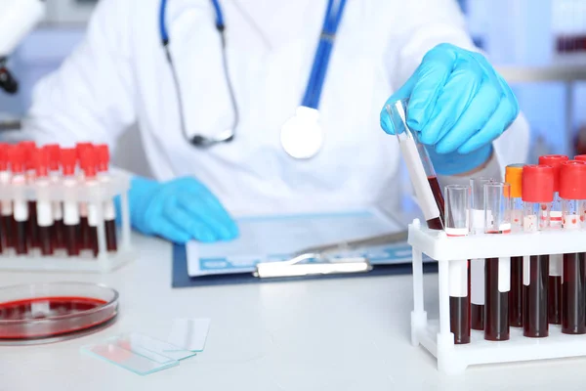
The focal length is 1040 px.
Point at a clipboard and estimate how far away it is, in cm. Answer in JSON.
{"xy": [294, 262], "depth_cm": 91.9}
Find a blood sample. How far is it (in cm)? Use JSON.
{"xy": [535, 263], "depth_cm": 70.4}
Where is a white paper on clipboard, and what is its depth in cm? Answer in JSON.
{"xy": [294, 240], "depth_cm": 101.7}
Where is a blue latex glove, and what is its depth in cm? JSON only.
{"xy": [456, 108], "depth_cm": 80.3}
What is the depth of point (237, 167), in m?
1.263
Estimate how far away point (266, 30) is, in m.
1.249
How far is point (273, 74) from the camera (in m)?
1.232
